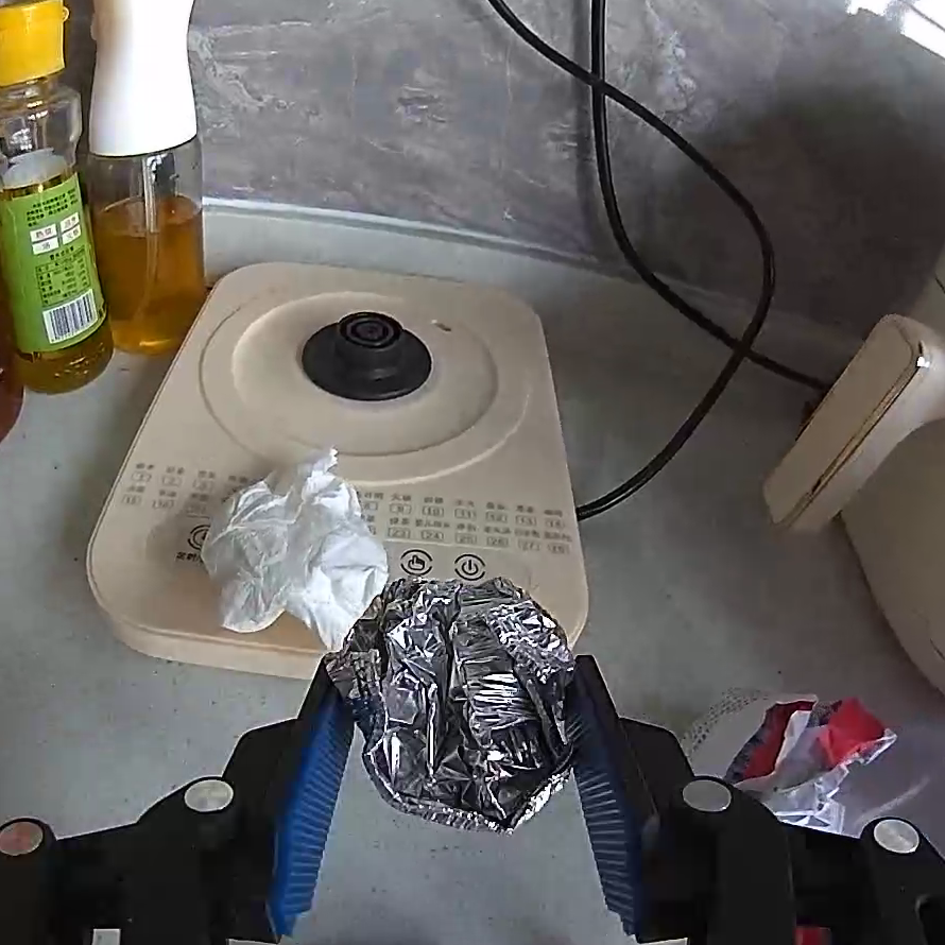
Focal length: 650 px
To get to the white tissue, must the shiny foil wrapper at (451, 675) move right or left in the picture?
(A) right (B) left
B
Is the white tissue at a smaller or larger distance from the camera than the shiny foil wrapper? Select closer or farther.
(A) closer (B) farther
B
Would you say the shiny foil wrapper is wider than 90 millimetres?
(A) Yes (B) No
B
